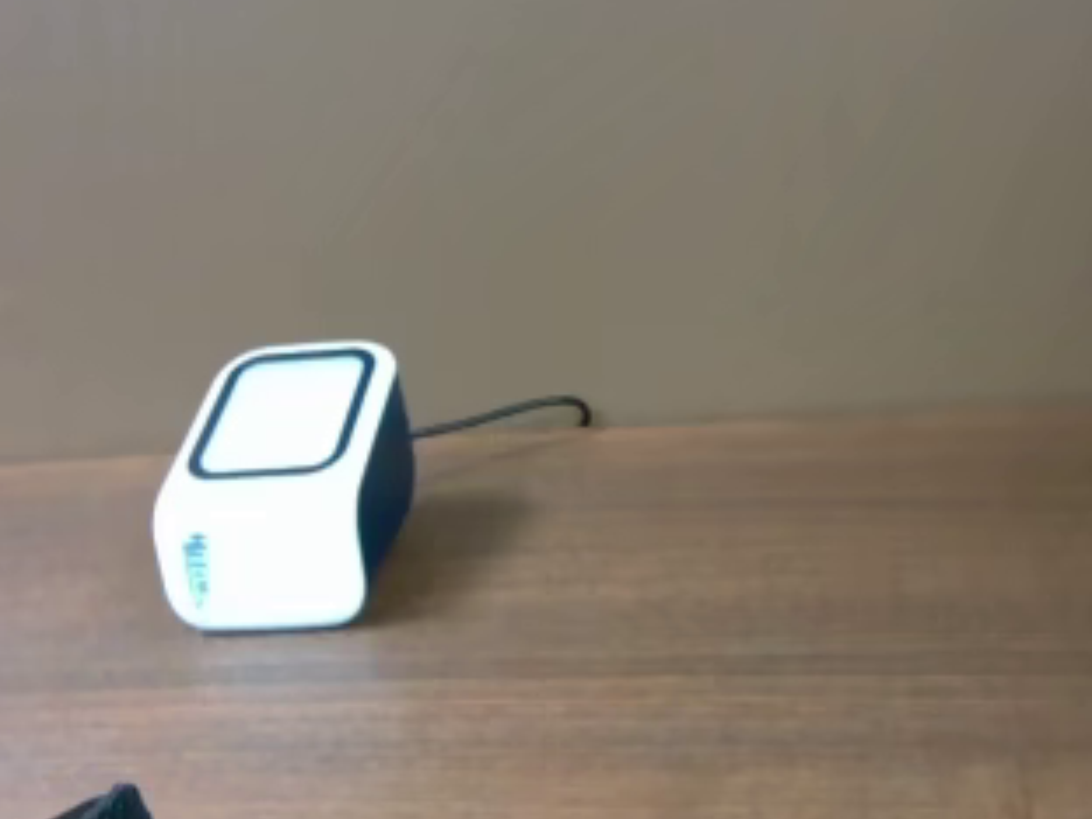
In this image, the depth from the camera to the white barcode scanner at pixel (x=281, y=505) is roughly 46.4 cm.
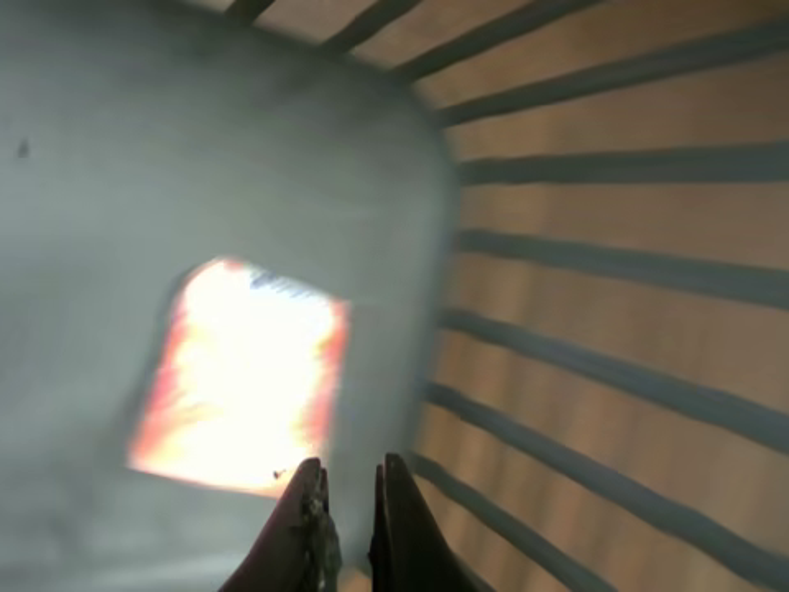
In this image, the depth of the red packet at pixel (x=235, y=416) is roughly 22.7 cm.
